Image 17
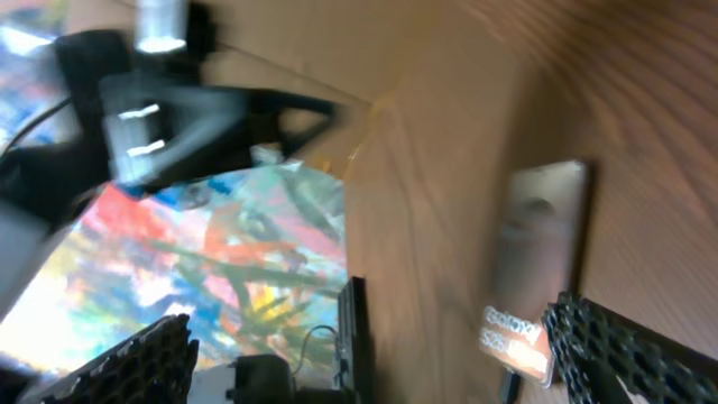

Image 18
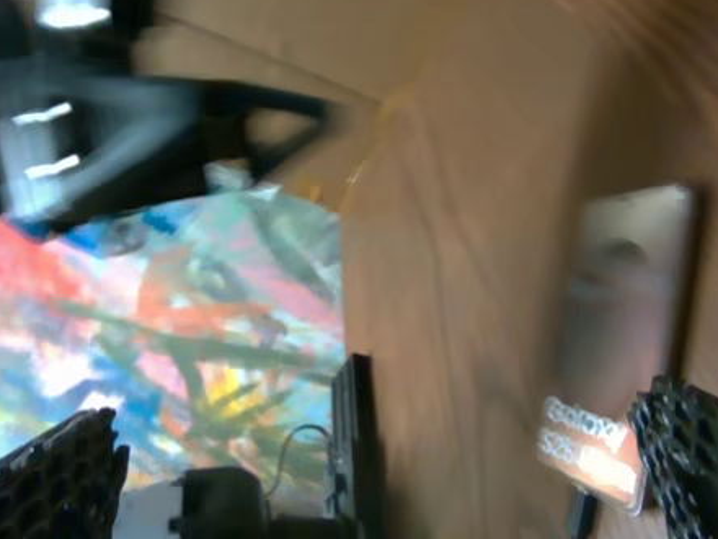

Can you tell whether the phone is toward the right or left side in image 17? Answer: right
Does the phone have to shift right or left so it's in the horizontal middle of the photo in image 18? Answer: left
